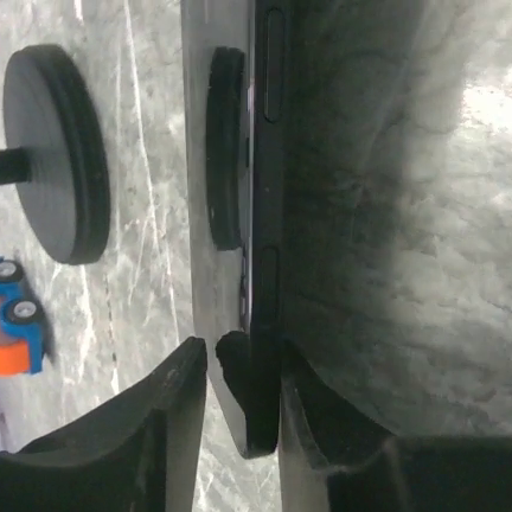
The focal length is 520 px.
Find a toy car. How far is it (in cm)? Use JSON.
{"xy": [4, 317], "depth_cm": 38.6}
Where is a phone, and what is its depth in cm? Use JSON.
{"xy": [234, 29], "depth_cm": 10.6}
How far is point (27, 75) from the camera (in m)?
0.235
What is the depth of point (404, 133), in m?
0.102
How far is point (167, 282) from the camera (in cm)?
20.7
